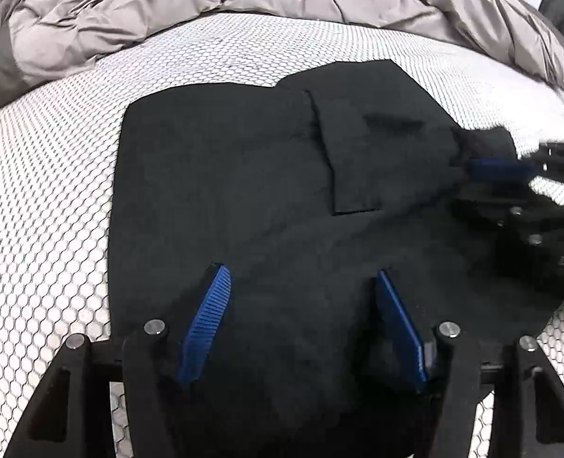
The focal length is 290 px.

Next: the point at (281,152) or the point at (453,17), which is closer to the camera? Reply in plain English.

Should be the point at (281,152).

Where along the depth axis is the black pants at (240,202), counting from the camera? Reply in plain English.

Approximately 0.146m.

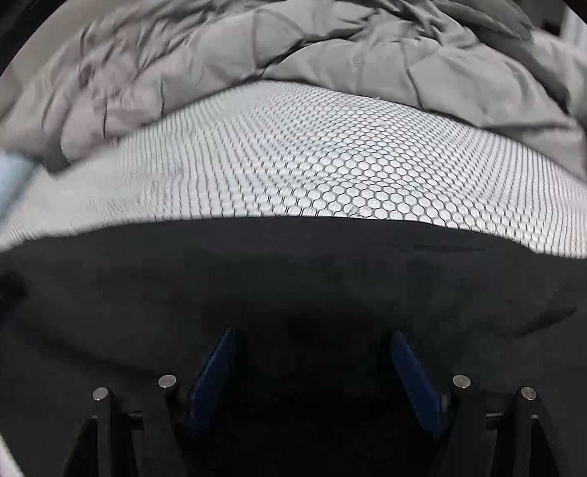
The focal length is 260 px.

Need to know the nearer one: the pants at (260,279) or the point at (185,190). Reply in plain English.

The pants at (260,279).

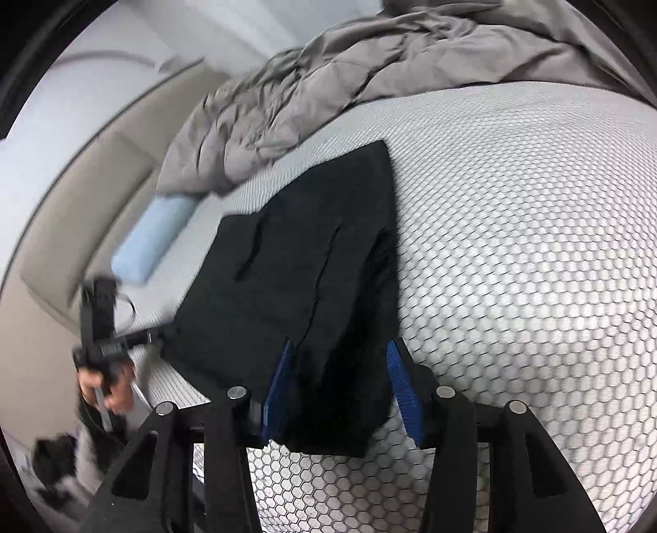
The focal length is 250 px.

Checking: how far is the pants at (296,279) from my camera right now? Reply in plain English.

It's 0.181m away.

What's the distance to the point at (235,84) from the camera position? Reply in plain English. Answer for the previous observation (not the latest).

It's 0.346m away.

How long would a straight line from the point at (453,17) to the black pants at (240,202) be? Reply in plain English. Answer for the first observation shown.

Straight line: 0.699m.

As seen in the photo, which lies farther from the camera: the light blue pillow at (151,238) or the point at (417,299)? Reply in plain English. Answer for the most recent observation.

Farther: the light blue pillow at (151,238)

